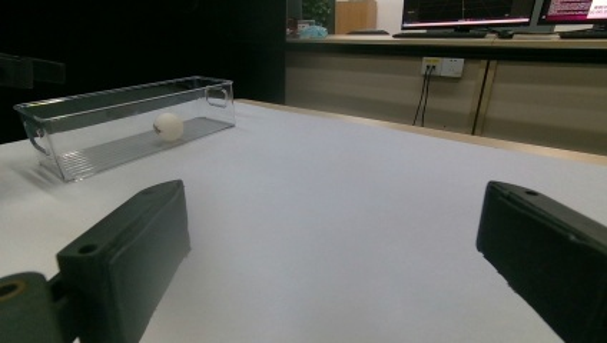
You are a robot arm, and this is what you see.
**Which one is more in the foreground, pixel (274, 139) or pixel (109, 115)?**
Pixel (109, 115).

**Which one is more in the foreground, pixel (196, 43) or pixel (152, 249)?**
Pixel (152, 249).

**Which one is more in the foreground, pixel (567, 130) or pixel (397, 230)?**
Pixel (397, 230).

**Compute the depth of pixel (246, 252) in camera coordinates.**
Around 0.235 m.

